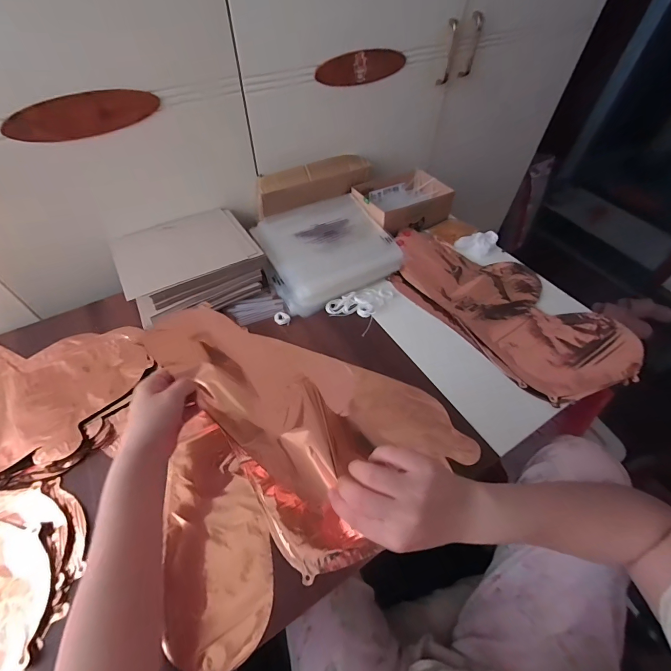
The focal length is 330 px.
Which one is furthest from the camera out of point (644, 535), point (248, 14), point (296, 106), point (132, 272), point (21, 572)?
point (248, 14)

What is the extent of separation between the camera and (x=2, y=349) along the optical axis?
1.716 ft

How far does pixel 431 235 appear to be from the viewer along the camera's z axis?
68.6 cm

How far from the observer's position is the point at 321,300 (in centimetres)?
58.7

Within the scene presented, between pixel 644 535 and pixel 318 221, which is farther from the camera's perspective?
pixel 318 221

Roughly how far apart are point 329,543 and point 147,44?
28.80 inches

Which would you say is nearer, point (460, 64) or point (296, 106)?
point (296, 106)

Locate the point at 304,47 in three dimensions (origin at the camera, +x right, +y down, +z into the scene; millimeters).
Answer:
(-68, -627, 727)

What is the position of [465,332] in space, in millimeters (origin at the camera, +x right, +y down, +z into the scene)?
(219, -5, 563)

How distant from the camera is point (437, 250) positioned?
664mm

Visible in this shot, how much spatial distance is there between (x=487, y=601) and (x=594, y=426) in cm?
67.1

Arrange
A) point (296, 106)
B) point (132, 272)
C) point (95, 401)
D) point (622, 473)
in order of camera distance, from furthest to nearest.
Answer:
point (296, 106)
point (132, 272)
point (95, 401)
point (622, 473)

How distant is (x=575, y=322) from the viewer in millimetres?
592

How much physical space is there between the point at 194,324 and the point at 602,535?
52.2cm

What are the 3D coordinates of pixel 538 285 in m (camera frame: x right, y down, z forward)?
(0.385, -0.096, 0.634)

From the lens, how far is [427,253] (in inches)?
25.95

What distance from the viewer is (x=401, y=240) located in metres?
0.675

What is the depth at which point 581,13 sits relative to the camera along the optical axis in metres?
0.811

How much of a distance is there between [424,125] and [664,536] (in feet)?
2.659

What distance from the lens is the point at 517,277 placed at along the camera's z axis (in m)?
0.639

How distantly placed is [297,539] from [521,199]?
6.299 ft

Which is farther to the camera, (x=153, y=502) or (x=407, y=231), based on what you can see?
(x=407, y=231)

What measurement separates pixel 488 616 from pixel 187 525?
0.428 metres
